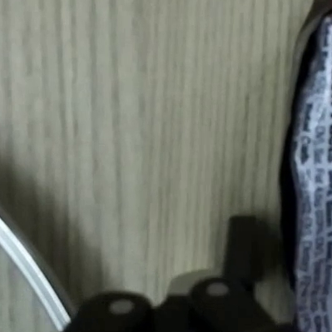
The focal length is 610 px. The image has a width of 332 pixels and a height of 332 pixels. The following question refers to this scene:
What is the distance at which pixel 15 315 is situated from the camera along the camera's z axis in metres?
0.177

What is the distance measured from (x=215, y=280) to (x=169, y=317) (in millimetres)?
13

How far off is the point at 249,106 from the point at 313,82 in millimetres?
32

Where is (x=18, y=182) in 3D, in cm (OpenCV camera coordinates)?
(-4.0, 0.5, 17.4)

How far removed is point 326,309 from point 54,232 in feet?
0.255

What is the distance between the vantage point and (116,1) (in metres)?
0.167

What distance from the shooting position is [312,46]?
135mm

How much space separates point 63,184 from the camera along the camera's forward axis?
17.3 centimetres

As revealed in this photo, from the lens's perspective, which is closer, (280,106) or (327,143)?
(327,143)

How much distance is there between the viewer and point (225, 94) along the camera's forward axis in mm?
165

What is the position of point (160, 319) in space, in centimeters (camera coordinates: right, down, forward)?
(-0.1, 3.0, 12.0)

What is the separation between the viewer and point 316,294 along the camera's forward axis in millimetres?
143

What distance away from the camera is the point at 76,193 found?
172 mm

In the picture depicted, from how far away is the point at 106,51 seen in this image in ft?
0.552

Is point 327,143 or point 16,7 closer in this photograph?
point 327,143

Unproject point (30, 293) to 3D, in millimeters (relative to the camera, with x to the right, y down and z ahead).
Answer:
(-38, 36, 176)

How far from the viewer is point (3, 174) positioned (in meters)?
0.175

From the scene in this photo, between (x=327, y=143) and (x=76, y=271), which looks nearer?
(x=327, y=143)

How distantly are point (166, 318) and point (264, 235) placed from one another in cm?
5.4

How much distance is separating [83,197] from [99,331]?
0.218ft

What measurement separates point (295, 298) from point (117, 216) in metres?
0.056
